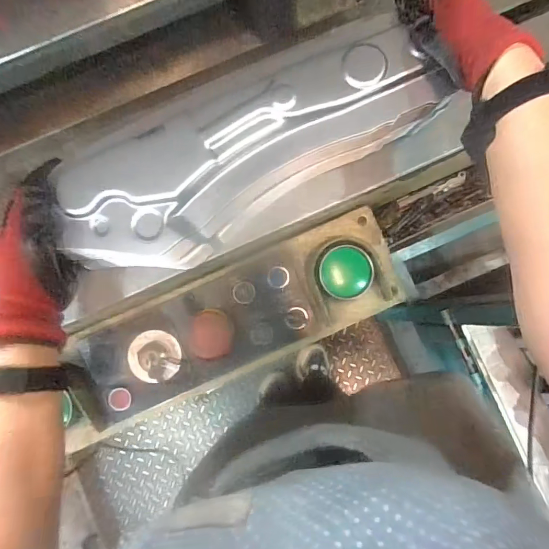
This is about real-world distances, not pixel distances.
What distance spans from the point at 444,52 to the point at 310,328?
34.2cm

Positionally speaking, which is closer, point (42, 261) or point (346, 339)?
point (42, 261)

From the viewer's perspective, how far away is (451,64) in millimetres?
360

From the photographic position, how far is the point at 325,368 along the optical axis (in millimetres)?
1175

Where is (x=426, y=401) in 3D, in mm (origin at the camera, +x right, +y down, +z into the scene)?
(227, 190, 622)

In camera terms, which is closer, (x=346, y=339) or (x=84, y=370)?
(x=84, y=370)

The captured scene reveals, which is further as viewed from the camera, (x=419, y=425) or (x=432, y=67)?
(x=419, y=425)

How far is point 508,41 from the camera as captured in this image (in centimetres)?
32.2

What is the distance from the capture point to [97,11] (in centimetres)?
37.0

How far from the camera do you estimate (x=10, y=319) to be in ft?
1.215

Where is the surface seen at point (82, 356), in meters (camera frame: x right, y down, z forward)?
(-0.248, 0.106, 0.538)

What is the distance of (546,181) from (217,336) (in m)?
0.405

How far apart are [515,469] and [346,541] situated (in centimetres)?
36.9

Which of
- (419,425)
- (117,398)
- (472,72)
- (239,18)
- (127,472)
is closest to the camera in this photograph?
(472,72)

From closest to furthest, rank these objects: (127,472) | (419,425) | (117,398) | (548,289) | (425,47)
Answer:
1. (548,289)
2. (425,47)
3. (117,398)
4. (419,425)
5. (127,472)

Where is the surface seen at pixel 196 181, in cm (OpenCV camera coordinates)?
(-7.5, -9.0, 40.4)

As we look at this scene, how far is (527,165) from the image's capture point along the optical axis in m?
0.277

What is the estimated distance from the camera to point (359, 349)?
48.62 inches

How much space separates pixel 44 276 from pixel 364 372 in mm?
1014

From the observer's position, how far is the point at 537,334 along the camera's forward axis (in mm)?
251

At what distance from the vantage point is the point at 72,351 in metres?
0.543

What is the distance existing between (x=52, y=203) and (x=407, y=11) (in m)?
0.385

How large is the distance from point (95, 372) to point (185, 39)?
421mm
